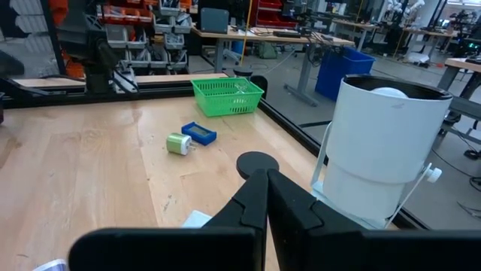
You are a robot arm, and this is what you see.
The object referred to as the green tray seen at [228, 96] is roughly 15.4 centimetres long.
